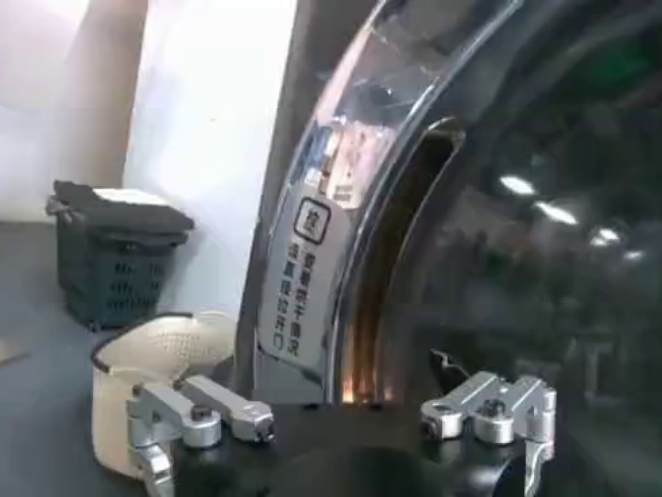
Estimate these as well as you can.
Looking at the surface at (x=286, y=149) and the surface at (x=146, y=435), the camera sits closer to the surface at (x=146, y=435).
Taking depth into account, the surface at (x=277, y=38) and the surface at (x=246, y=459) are 126.5 cm apart.
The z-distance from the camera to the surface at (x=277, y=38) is 121.5 cm.
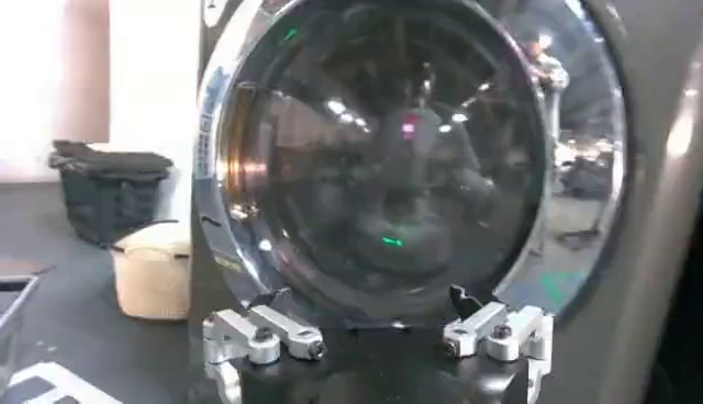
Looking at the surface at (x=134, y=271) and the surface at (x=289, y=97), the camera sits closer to the surface at (x=289, y=97).
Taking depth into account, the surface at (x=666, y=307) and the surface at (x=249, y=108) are 54.6 cm apart.
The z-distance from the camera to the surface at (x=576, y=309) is 37.0 cm.
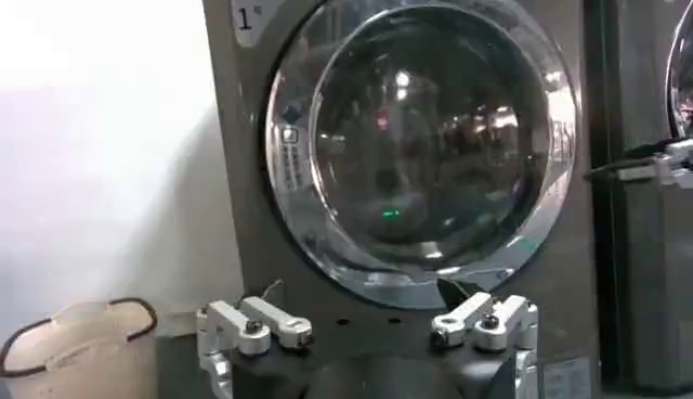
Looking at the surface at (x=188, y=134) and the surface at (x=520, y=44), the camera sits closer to the surface at (x=520, y=44).
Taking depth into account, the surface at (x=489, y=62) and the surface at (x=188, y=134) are 97.7 cm apart.
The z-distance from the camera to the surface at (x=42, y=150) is 111.5 cm.
